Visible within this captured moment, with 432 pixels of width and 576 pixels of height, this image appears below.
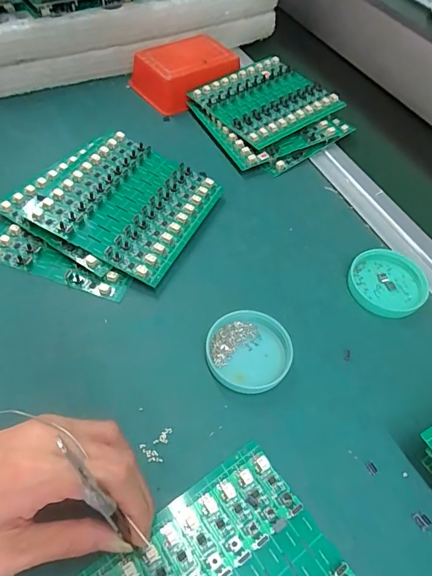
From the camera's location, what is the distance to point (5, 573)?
19.8cm

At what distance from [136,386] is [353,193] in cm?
30.4

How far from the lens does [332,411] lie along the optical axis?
298 millimetres

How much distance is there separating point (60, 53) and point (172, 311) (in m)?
0.373

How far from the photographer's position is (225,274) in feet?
1.209

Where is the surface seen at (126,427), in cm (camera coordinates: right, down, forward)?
(-6.2, 9.6, 27.9)

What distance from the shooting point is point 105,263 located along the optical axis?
345mm

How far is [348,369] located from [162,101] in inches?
15.00

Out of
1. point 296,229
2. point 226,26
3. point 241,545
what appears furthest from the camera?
point 226,26

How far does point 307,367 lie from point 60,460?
0.613 ft

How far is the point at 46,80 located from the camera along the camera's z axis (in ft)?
1.673

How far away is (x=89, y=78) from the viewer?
1.746ft

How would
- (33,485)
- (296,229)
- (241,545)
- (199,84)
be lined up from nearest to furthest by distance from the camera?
(33,485) < (241,545) < (296,229) < (199,84)

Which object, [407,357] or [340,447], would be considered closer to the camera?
[340,447]

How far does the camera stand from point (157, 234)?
1.204ft

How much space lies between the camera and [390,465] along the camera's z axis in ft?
0.912

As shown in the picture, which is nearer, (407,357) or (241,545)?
(241,545)

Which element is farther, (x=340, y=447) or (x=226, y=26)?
(x=226, y=26)

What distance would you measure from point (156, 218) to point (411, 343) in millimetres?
246

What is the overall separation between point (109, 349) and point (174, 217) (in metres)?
0.138

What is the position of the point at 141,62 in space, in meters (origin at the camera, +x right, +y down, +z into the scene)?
(-0.092, -0.280, 0.506)

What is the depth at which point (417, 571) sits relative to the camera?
24.4 centimetres

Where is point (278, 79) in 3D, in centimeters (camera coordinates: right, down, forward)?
(7.9, -26.5, 51.7)
